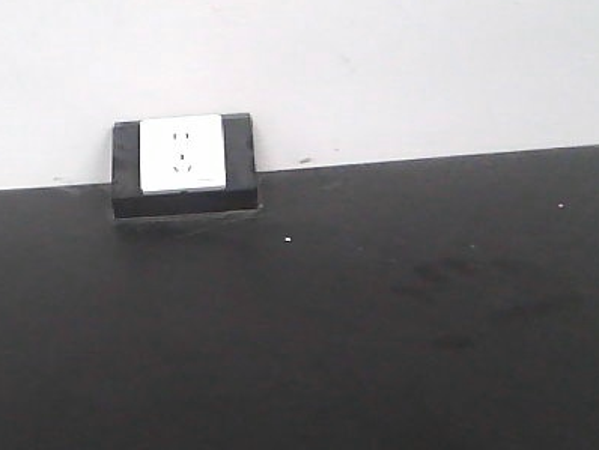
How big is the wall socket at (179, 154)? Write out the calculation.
Physical span ~ 8.9 cm
Edges: (138, 157), (225, 151)
Span in the image = sqrt((225 - 138)**2 + (157 - 151)**2) = 87 px
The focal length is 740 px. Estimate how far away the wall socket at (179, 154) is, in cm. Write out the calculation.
Depth = focal length * physical span / span in the image = 740 * 8.9 / 87 = 75.7 cm
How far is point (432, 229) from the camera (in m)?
0.688
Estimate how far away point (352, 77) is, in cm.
76.1
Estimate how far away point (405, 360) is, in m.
0.542
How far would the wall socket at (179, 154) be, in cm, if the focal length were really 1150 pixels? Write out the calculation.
Depth = focal length * physical span / span in the image = 1150 * 8.9 / 87 = 117.6 cm
